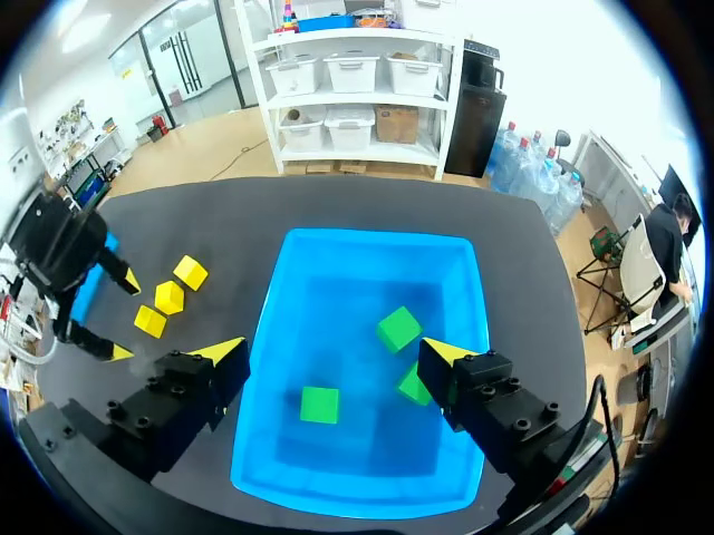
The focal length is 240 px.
Measure the straight-line distance from pixel <431, 361> to pixel <386, 190>. Use cm. Return JSON.
Answer: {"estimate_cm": 29.6}
Depth of pixel <373, 315> from the viewer, in cm? Return JSON.
Answer: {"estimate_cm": 23.3}
Guess how far pixel <512, 122> is from the lens. Use cm. Return JSON.
Answer: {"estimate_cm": 113.4}
Could you check if pixel <386, 190> is closer to the camera than 20 centimetres? Return JSON.
Answer: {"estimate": false}
Tell which is farther away: pixel <431, 361> or pixel <147, 208>. Return JSON.
Answer: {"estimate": "pixel <147, 208>"}
hey which is further back, pixel <247, 321> or pixel <539, 227>
Return JSON.
Answer: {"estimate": "pixel <539, 227>"}
Estimate the real-world distance between pixel <147, 208> and pixel <247, 321>. Use cm. Return JSON.
Answer: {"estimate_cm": 40.7}
Measure the straight-line distance from pixel <512, 122> to pixel <539, 227>. Use cm. Return JSON.
Answer: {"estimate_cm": 153.9}
